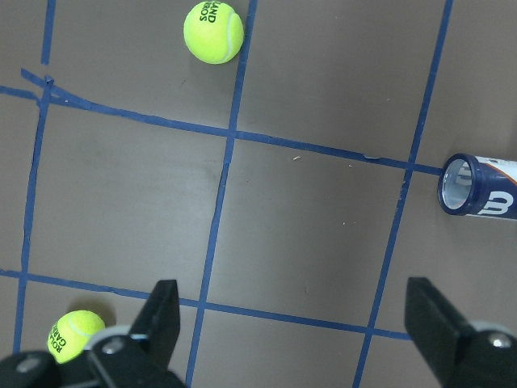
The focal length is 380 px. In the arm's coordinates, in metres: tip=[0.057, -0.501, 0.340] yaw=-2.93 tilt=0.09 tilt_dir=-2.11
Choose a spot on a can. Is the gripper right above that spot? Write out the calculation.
Can: pixel (477, 185)
Spot straight below the gripper: (264, 185)
Gap right in the image ≈ 0.242 m
Gap up in the image ≈ 0.004 m
Image right, in the arm's axes = (cos(yaw), sin(yaw)) = (cos(-2.93), sin(-2.93)) = (-0.978, -0.210)
Image up, in the arm's axes = (-sin(yaw), cos(yaw)) = (0.210, -0.978)
Move = gap right * image right + gap up * image up = 0.242 * (-0.978, -0.210) + 0.004 * (0.210, -0.978) = (-0.236, -0.055) m
New position = tip + move = (0.057, -0.501) + (-0.236, -0.055) = (-0.179, -0.556) m
Distance to move = sqrt((-0.236)^2 + (-0.055)^2) = 0.242 m
Lined up (within 0.02 m)? 0.242 >= 0.02, so no
